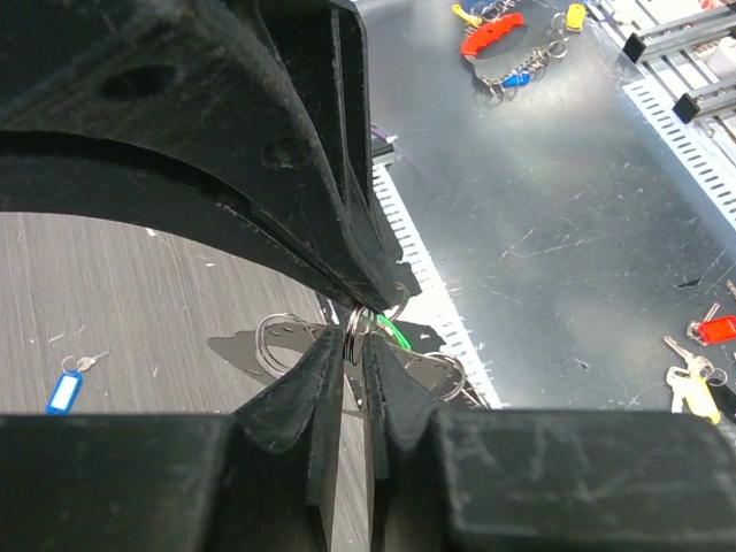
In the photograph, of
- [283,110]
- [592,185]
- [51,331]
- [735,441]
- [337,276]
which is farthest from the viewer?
[592,185]

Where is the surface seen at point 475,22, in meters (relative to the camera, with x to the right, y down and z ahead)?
(0.148, -0.351, 0.690)

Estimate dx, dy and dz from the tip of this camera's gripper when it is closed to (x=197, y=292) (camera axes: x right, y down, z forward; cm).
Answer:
(-17.5, -0.1, 37.3)

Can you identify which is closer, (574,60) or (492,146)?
(492,146)

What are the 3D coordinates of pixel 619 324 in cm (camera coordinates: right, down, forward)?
(25.6, 5.0, 51.1)

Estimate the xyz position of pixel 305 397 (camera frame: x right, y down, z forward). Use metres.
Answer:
(-0.012, 0.022, 0.091)

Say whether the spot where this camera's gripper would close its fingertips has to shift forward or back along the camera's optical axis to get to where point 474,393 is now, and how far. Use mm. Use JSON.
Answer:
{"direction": "forward", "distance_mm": 320}

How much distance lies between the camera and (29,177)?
6.2cm

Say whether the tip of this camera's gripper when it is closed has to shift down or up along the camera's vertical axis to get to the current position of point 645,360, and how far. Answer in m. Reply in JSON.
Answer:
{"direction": "down", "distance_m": 0.065}

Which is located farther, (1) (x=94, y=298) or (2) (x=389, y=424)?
(1) (x=94, y=298)

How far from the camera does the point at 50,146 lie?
0.061m

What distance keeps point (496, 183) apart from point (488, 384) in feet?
0.779

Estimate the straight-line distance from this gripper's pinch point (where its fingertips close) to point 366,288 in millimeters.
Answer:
27

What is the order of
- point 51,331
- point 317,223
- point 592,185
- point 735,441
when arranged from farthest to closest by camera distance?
point 592,185 > point 51,331 > point 735,441 > point 317,223

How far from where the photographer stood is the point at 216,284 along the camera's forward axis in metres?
0.526

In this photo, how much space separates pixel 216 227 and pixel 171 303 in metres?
0.462

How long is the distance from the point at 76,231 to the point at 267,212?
55.9 cm

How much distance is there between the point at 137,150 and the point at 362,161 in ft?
0.237

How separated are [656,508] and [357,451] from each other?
0.453 m

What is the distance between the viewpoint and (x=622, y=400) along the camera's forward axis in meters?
0.478

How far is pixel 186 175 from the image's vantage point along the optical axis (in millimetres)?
78

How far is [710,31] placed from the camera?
67.0 cm

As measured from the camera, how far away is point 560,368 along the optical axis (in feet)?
1.612

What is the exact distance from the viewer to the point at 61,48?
0.150ft

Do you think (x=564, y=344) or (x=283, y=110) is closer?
(x=283, y=110)

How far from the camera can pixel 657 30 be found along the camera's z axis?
65.8 cm

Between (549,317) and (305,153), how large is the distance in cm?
48.0
